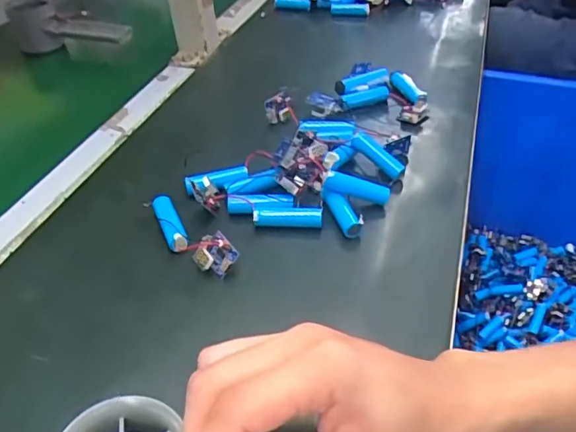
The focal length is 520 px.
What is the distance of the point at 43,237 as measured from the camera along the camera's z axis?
1.292 feet

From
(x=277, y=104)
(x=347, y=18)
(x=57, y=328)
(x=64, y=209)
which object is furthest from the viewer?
(x=347, y=18)

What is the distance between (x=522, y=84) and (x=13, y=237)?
702 mm

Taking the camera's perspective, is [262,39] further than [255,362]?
Yes

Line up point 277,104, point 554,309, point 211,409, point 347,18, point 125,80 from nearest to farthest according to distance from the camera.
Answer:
1. point 211,409
2. point 277,104
3. point 125,80
4. point 347,18
5. point 554,309

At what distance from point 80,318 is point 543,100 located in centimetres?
71.6

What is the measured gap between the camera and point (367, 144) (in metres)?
0.422

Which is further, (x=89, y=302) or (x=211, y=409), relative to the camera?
(x=89, y=302)

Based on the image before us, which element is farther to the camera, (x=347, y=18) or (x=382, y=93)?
(x=347, y=18)

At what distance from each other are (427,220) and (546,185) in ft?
1.853

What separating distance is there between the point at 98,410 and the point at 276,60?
0.505 metres

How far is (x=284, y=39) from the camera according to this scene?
664 mm

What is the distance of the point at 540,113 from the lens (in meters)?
0.794

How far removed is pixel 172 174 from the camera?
434 mm

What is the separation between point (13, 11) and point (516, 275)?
2.548 feet

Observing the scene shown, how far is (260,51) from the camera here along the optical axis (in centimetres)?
63.8

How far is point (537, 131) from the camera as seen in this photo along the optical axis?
2.689 feet

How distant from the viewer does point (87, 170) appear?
452mm

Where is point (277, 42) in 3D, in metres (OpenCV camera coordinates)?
(-0.014, -0.218, 0.657)

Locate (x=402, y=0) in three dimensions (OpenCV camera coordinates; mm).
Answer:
(156, -294, 711)

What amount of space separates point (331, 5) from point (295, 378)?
597 millimetres

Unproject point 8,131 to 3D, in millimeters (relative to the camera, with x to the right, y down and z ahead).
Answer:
(-411, -125, 769)

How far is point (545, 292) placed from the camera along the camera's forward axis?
0.786 meters
